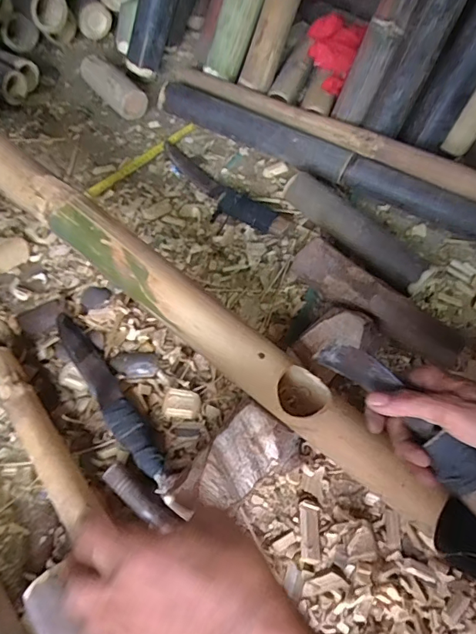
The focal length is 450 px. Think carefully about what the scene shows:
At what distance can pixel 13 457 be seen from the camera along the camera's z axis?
517mm

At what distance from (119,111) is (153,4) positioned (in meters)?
0.199

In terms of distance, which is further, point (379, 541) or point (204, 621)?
point (379, 541)

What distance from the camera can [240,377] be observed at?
0.502 meters

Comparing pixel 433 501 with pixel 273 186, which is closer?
pixel 433 501

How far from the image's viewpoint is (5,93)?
785 millimetres

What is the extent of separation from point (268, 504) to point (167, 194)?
0.512 m

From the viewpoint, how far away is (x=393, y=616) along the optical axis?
0.451m

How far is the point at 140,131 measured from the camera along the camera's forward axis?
836mm

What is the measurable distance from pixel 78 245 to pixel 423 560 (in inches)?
20.79

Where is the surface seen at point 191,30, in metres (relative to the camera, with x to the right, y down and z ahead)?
(-0.101, -0.628, 0.974)

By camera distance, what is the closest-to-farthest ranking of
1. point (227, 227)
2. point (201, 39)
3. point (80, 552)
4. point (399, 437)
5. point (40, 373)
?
point (80, 552)
point (399, 437)
point (40, 373)
point (227, 227)
point (201, 39)

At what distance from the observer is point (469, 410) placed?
35.1cm

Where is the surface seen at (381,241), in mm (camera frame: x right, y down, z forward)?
(211, -111, 656)

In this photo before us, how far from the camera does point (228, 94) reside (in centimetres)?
81.8

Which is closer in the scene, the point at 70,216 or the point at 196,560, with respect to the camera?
the point at 196,560

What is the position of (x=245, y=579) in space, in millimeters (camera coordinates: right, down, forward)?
(5, 159, 269)

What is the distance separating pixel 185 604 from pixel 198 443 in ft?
0.874

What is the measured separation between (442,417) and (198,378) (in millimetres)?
310

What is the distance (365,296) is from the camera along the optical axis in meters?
0.596

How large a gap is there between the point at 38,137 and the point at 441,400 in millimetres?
797

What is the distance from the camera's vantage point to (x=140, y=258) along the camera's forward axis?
0.522 meters

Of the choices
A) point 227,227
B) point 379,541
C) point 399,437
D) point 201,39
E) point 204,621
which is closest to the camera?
point 204,621
